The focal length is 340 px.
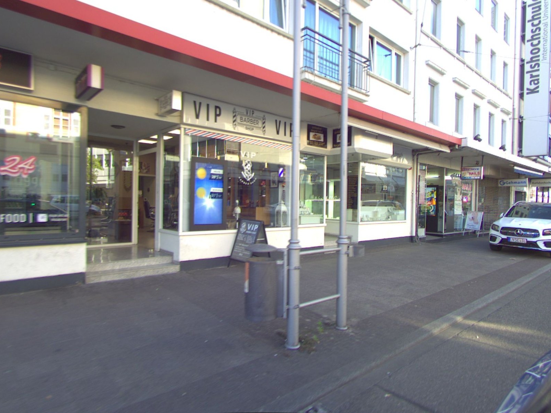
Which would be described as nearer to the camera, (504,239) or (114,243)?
(114,243)

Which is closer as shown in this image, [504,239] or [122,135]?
[122,135]

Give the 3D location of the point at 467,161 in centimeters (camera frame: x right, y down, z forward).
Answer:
(896, -202, 1634)

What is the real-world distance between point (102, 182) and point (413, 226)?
38.8 ft

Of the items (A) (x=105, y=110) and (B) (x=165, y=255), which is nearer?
(A) (x=105, y=110)

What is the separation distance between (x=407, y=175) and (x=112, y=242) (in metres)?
9.94

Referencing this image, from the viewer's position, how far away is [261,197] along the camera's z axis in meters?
9.37

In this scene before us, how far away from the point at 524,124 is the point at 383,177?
15.5m

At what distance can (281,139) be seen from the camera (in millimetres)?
8264

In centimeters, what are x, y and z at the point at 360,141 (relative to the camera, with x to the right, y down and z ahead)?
(212, -156, 868)

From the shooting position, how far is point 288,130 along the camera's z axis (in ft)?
27.0

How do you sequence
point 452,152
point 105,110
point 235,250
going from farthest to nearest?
point 452,152 > point 235,250 > point 105,110

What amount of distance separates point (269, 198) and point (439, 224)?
33.5 ft

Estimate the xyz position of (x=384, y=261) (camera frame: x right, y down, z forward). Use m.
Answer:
(2.68, 1.30, 8.55)

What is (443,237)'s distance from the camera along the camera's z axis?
14.4 meters

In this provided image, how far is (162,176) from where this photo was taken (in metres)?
7.14

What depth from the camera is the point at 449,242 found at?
43.1 ft

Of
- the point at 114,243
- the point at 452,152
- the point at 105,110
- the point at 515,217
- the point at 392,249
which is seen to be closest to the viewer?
the point at 105,110

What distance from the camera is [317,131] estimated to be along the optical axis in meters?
8.83

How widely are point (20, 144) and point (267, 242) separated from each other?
16.7 ft

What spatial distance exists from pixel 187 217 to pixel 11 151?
9.91 ft

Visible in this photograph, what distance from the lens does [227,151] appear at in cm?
1065

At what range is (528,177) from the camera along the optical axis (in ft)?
69.0
